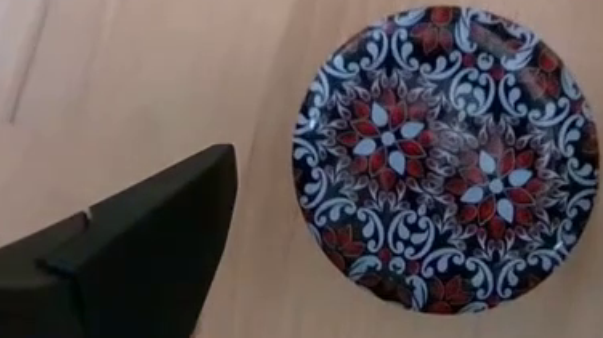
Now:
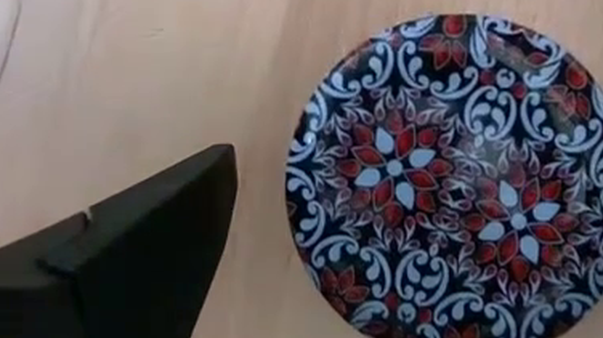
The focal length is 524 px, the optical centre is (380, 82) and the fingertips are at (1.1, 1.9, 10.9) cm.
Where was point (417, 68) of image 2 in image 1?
[409, 52]
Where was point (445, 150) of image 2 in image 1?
[433, 123]
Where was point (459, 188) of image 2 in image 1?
[444, 156]
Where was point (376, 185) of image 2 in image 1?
[371, 153]
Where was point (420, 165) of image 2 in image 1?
[411, 136]
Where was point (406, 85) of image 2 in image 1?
[399, 67]
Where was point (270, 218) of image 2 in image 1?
[276, 188]
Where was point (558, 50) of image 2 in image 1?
[532, 38]
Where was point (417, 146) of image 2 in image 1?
[408, 120]
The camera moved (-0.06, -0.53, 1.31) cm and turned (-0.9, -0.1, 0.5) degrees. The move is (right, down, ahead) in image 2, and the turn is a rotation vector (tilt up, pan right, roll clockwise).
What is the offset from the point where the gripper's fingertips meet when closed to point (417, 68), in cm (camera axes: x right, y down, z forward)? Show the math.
Match in image 1: (409, 52)
Lens distortion: small
Without the rotation = (409, 52) rotated by (0.9, 0.1, -0.5) degrees = (410, 43)
Disparity in y = 43 - 68 = -25 px
Pixels from centre = 43 - 82 = -39 px
Depth = (focal length · move down - pixels from centre · move ahead) / disparity = (524 · (-0.53) - (-39) · 1.31) / (-25) = (-277.72 - (-51.09)) / (-25) = -226.63 / (-25) = 9.1 cm
Right of the camera = (x - centre x) · depth / focal length = (417 - 380) · 9.1 / 524 = 0.6 cm
Down from the camera = (y - centre y) · depth / focal length = (68 - 82) · 9.1 / 524 = -0.2 cm
From the fingertips = (right, down, depth) - fingertips = (0.6, -0.2, 9.1) - (1.1, 1.9, 10.9) = (-0.5, -2.1, -1.8) cm
If I closed now, would that point be between the fingertips? no
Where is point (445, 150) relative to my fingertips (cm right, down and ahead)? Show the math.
Match in image 1: (433, 123)
Lens distortion: small
Without the rotation = (433, 123) rotated by (0.9, 0.1, -0.5) degrees = (434, 114)
Disparity in y = 114 - 150 = -36 px
Pixels from centre = 114 - 82 = 32 px
Depth = (focal length · move down - pixels from centre · move ahead) / disparity = (524 · (-0.53) - 32 · 1.31) / (-36) = (-277.72 - 41.92) / (-36) = -319.64 / (-36) = 8.9 cm
Right of the camera = (x - centre x) · depth / focal length = (445 - 380) · 8.9 / 524 = 1.1 cm
Down from the camera = (y - centre y) · depth / focal length = (150 - 82) · 8.9 / 524 = 1.2 cm
From the fingertips = (right, down, depth) - fingertips = (1.1, 1.2, 8.9) - (1.1, 1.9, 10.9) = (0.0, -0.7, -2.0) cm
If I closed now, would that point be between the fingertips? maybe
